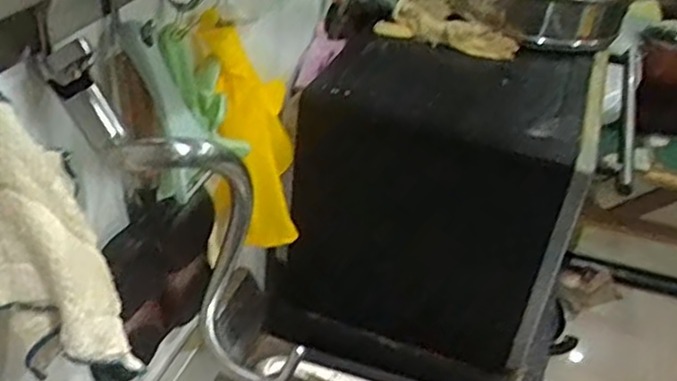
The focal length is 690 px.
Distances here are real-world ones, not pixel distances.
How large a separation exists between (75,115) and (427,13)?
682mm

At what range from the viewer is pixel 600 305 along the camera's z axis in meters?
2.23

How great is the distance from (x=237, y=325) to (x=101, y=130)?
0.48 metres

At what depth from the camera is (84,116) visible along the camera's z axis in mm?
460

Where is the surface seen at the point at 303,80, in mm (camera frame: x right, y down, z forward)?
(-49, -153, 972)

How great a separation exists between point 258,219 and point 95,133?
31.9 centimetres

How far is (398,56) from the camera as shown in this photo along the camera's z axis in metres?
0.95

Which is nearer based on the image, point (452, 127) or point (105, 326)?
point (105, 326)

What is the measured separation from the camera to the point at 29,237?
40.6 cm

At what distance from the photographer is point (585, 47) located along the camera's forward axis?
97.2cm

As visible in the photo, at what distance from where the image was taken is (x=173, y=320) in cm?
70.4

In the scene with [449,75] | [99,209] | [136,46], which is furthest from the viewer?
[449,75]

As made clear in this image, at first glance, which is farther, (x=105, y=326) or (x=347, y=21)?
(x=347, y=21)

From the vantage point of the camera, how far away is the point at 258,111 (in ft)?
2.37

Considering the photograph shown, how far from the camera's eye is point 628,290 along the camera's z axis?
224.6 centimetres

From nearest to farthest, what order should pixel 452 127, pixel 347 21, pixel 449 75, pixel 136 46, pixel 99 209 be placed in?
1. pixel 136 46
2. pixel 99 209
3. pixel 452 127
4. pixel 449 75
5. pixel 347 21

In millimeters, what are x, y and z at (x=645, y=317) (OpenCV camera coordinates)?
(944, 393, 2150)

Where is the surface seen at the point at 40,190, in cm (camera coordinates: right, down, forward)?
(-17.4, 0.0, 39.7)

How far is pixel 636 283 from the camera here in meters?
2.26

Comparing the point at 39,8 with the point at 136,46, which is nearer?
the point at 39,8

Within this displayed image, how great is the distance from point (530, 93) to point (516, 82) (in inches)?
1.41

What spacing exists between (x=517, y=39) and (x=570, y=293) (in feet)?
4.88

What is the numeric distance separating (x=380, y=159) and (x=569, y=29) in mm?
388
